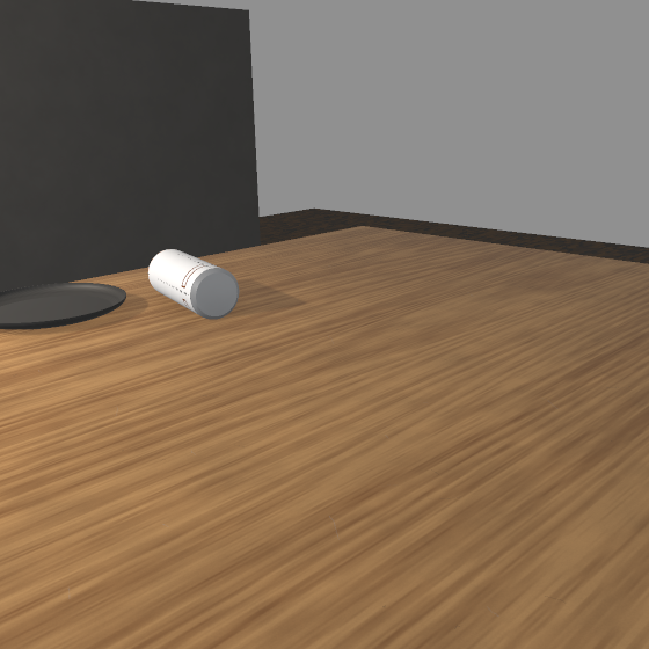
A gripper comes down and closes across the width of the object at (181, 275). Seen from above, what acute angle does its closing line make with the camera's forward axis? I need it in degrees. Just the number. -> 58
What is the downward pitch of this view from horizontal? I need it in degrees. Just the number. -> 17
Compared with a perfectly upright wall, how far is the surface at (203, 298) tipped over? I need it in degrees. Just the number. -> 0
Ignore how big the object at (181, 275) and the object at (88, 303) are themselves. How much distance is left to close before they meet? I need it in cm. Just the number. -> 3
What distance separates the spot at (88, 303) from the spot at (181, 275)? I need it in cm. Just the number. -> 13
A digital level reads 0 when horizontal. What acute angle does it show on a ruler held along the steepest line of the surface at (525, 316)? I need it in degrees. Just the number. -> 0
